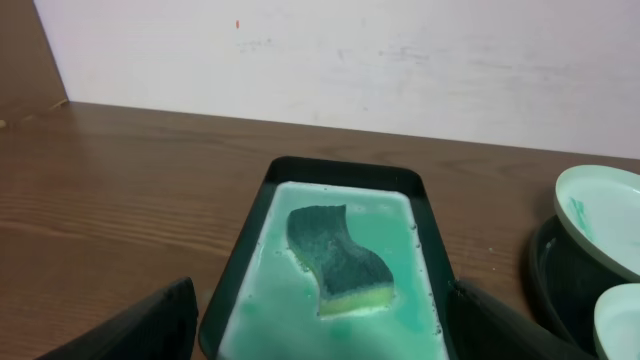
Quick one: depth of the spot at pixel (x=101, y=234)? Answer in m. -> 0.336 m
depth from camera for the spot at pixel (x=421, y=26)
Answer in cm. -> 49.7 cm
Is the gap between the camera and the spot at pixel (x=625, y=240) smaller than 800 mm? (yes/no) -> Yes
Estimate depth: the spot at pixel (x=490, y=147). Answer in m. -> 0.587 m
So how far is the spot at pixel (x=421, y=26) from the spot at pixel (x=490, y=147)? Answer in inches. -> 9.9 in
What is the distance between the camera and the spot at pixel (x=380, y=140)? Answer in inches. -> 22.7 in
